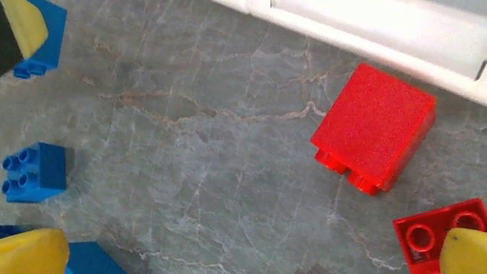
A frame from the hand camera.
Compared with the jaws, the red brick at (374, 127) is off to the right.
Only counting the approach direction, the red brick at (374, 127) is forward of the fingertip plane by 5.3cm.
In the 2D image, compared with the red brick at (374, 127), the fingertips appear lower.
